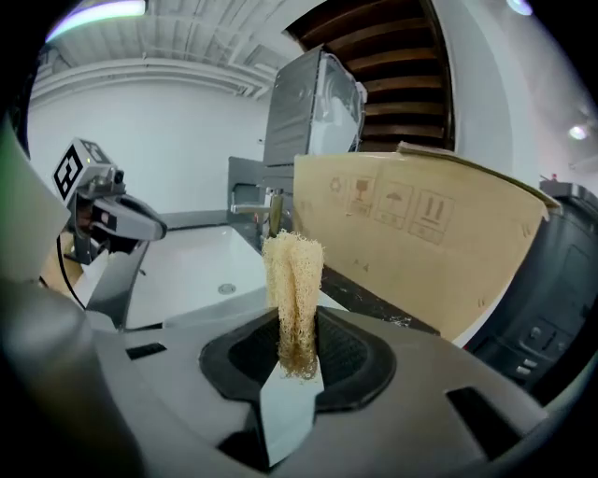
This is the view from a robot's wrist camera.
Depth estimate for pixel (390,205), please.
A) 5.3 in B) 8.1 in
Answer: B
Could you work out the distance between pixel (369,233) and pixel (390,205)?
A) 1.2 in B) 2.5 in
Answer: B
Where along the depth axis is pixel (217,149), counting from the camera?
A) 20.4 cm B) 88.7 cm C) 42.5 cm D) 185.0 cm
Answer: D
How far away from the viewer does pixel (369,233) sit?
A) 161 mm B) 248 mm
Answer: B
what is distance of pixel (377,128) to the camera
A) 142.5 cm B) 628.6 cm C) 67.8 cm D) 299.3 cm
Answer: A
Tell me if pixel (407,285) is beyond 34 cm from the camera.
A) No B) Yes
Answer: A
